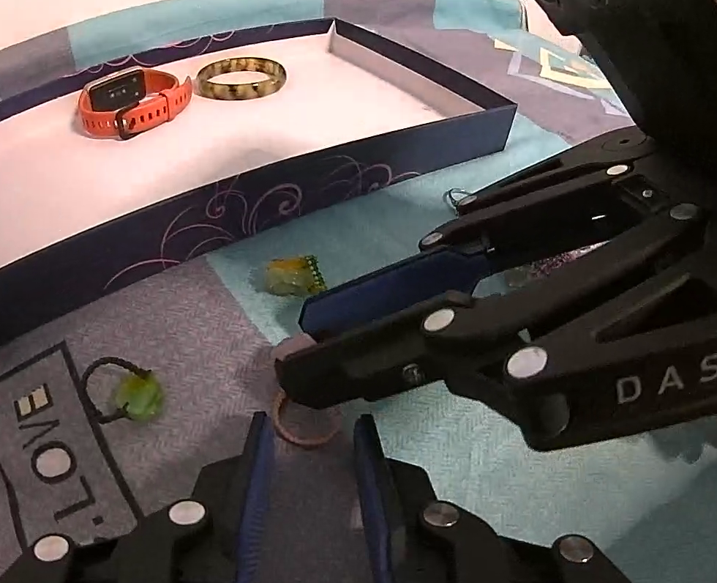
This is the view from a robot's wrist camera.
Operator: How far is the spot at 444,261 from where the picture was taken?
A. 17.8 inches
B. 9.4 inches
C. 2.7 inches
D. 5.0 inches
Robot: D. 5.0 inches
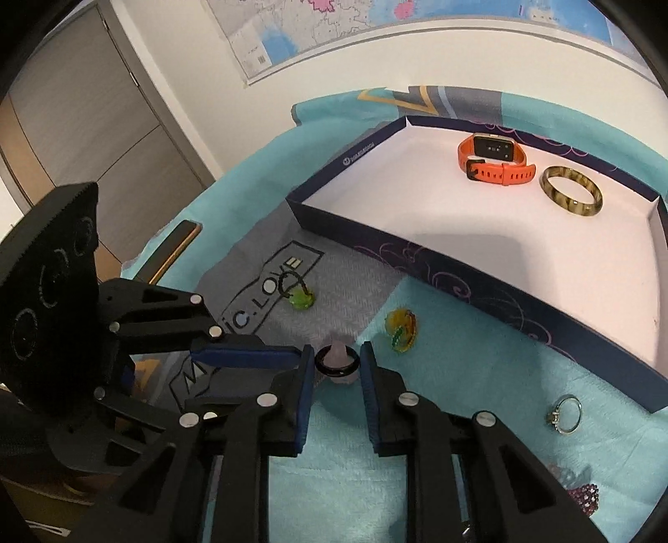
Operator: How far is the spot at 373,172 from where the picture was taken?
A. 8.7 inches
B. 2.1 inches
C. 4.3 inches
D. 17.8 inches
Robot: A. 8.7 inches
